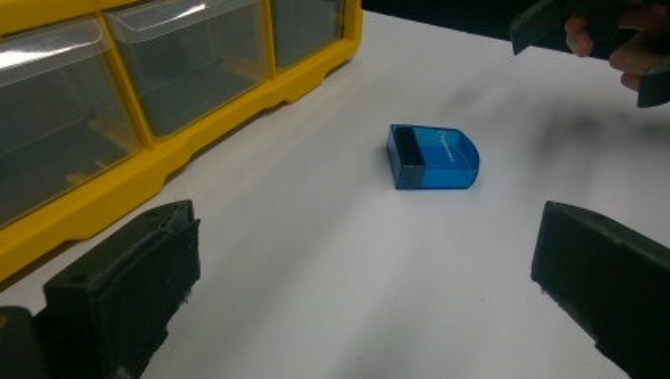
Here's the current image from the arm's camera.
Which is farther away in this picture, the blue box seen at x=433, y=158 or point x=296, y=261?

The blue box seen at x=433, y=158 is the more distant one.

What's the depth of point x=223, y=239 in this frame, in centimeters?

Looks like 20.3 centimeters.

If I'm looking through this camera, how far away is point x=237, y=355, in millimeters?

Roughly 156 millimeters.

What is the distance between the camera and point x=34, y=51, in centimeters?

I'd estimate 14.6 centimeters.

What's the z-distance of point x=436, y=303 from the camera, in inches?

Estimated at 7.0 inches.

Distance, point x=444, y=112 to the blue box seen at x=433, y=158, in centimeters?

About 10.4 centimeters, straight-line.

